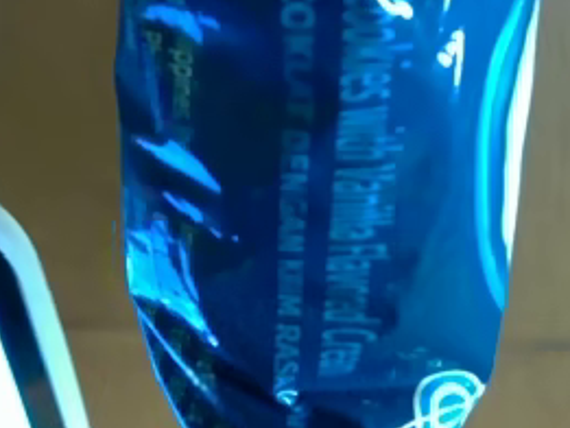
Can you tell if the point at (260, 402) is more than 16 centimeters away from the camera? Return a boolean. False
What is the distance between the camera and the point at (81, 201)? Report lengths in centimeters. 21
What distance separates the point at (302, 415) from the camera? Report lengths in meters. 0.07
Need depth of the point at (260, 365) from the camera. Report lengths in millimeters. 67
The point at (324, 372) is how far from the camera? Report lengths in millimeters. 66
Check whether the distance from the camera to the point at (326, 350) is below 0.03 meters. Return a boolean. False
